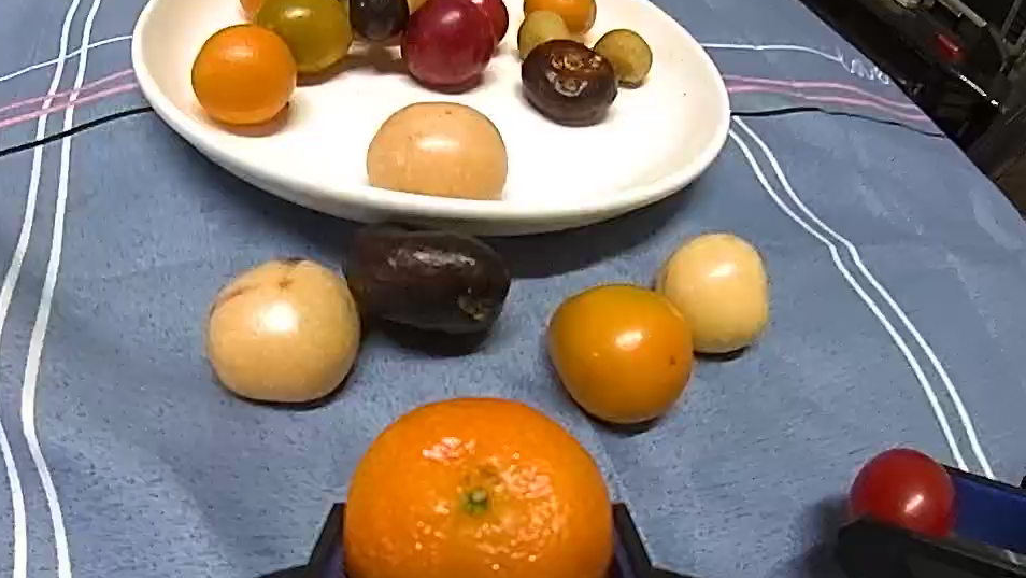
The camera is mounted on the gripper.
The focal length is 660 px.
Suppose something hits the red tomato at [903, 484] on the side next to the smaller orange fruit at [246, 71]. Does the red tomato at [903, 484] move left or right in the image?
Right
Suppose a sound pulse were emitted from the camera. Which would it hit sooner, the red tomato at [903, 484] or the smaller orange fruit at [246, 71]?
The red tomato
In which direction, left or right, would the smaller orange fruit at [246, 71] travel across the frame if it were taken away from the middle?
Left
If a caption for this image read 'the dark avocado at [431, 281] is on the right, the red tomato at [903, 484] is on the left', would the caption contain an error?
Yes
